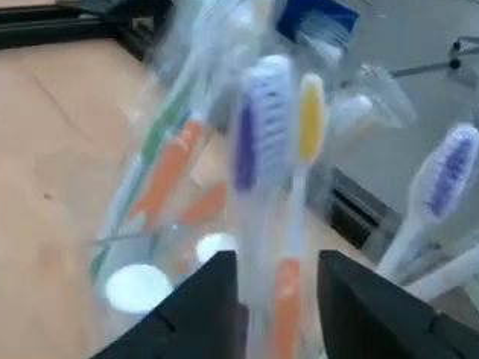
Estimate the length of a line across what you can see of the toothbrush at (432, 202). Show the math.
True size ≈ 1.3 cm
Opposite edges: (410, 192), (451, 212)
Size in pixels = √((451 − 410)² + (212 − 192)²) = 46 px
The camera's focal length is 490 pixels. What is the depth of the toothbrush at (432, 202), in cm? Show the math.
Depth = focal length × true size / size in pixels = 490 × 1.3 / 46 = 13.8 cm
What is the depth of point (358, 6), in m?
3.771
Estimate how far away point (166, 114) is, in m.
0.241
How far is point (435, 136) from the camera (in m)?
2.254
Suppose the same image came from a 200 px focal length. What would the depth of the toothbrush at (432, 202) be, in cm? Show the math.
Depth = focal length × true size / size in pixels = 200 × 1.3 / 46 = 5.7 cm
